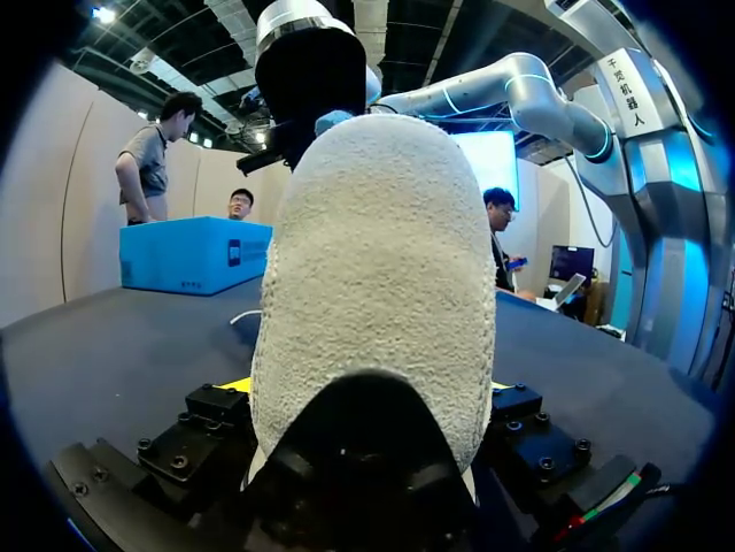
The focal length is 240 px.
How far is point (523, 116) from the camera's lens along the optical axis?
316mm

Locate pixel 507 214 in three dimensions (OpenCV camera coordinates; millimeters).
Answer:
(888, -419, 1298)

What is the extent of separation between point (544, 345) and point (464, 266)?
0.833 feet

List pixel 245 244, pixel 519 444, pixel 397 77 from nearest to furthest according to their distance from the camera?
pixel 519 444
pixel 245 244
pixel 397 77

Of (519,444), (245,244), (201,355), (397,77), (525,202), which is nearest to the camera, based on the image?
(519,444)

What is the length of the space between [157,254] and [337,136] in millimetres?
491

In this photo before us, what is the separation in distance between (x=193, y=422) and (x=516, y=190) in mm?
1931

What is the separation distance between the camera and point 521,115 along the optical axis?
316 mm

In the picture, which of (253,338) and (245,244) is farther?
(245,244)

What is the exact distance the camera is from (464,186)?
0.06 m

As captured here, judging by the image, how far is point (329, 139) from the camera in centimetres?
6.5

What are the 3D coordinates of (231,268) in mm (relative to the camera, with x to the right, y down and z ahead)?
(-277, -27, 449)

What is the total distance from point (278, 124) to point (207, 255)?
12.53 inches

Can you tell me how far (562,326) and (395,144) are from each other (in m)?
0.38

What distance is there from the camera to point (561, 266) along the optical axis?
75.68 inches

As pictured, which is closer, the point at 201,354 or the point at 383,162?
the point at 383,162

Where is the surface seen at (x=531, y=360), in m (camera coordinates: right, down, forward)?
(0.161, 0.077, 0.187)

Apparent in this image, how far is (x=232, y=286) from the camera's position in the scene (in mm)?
458

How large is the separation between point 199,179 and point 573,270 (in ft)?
12.83

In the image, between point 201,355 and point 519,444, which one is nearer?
point 519,444

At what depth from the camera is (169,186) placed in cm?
156.3

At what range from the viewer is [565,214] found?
208.9 cm

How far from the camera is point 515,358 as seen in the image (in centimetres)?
19.6
